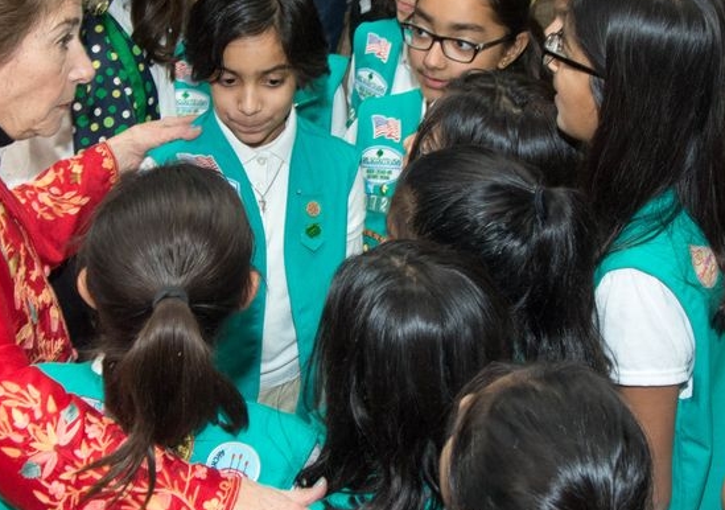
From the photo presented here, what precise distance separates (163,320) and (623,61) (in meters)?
0.66

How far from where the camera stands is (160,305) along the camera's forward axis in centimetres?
136

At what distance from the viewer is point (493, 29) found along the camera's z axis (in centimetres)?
238

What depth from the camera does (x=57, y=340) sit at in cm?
163

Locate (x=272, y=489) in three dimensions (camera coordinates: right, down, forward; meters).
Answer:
(-0.09, 0.23, 1.41)

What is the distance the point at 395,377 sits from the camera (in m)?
1.37

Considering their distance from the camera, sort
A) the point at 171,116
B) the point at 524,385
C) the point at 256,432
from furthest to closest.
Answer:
the point at 171,116, the point at 256,432, the point at 524,385

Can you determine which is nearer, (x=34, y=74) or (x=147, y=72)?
(x=34, y=74)

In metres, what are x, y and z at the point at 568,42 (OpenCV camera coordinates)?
(0.25, -0.25, 1.73)

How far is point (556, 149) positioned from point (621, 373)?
0.46m

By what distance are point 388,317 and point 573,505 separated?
0.30 m

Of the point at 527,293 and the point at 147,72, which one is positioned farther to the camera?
the point at 147,72

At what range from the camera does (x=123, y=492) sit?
137 centimetres

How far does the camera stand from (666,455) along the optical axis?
5.38 ft

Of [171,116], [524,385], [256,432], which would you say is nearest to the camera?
[524,385]

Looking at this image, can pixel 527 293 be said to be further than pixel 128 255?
Yes

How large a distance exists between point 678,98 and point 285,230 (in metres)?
0.72

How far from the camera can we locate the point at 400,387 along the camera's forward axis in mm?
1373

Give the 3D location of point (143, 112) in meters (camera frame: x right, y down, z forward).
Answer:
(-0.37, -0.24, 2.43)

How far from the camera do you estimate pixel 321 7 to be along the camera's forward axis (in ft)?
11.8

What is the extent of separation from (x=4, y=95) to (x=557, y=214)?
63 centimetres

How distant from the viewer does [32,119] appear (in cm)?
159

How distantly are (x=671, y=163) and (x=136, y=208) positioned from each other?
0.64m
